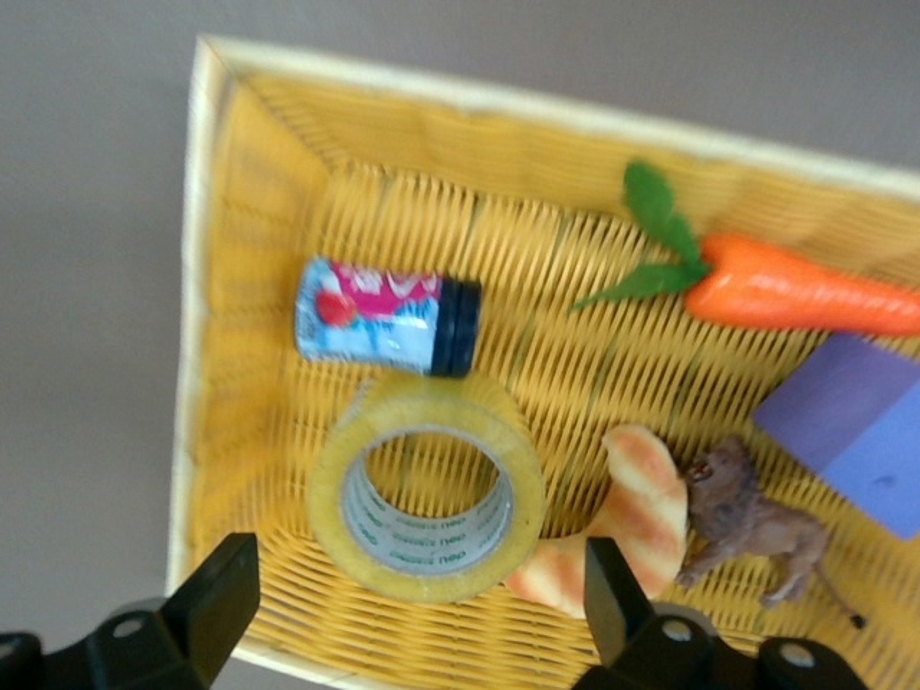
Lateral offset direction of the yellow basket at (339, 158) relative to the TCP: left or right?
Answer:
Relative to the end effector, the yellow basket at (339, 158) falls on the left.
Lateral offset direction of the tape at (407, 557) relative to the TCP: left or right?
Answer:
Relative to the end effector, the tape at (407, 557) falls on the left.
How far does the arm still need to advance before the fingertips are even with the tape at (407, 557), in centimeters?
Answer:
Ignoring sideways offset, the tape at (407, 557) is ahead of the fingertips along the gripper's pointing direction by 10.9 cm.
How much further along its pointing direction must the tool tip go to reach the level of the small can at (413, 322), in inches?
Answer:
For the fingertips to be even with the small can at (413, 322), the arm must advance 3.3 in.
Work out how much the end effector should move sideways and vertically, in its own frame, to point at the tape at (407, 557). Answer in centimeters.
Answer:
Aligning the claw with the tape at (407, 557) in the tool frame takes 1.6 cm to the left and 5.9 cm down.
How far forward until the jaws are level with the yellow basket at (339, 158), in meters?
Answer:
In the pointing direction, the distance still to close between the jaws and the yellow basket at (339, 158) is 0.111 m.
